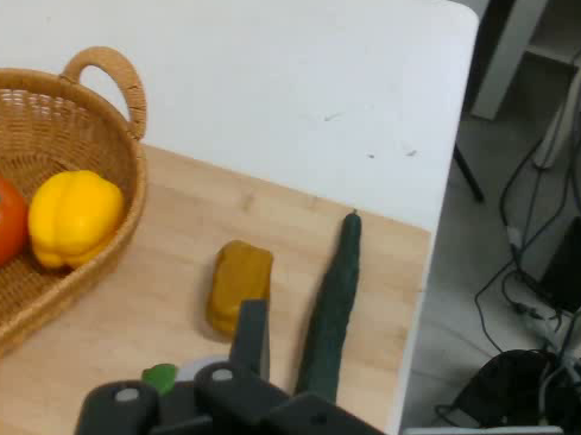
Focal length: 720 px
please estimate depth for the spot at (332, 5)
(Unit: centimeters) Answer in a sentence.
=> It's roughly 93 centimetres from the lens.
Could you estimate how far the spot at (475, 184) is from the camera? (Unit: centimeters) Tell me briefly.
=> 161 centimetres or so.
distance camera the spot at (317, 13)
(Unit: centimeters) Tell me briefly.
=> Estimated at 92 centimetres.
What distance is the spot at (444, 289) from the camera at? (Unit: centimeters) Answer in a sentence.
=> Its depth is about 147 centimetres.
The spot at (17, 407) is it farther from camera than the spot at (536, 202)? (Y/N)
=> N.
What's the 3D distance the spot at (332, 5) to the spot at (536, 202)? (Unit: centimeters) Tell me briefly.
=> ~89 centimetres
